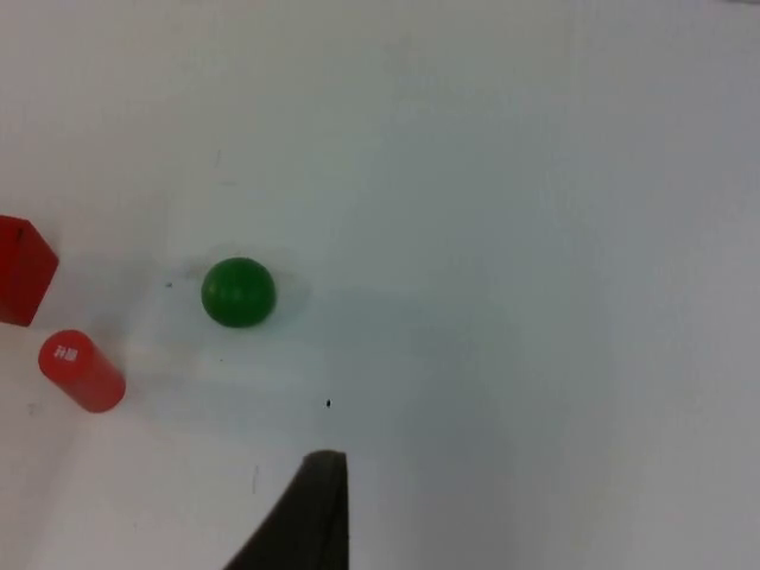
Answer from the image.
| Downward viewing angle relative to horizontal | 62° |
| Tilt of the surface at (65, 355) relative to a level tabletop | 2° |
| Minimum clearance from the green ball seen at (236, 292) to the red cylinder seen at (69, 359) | 6.1 cm |
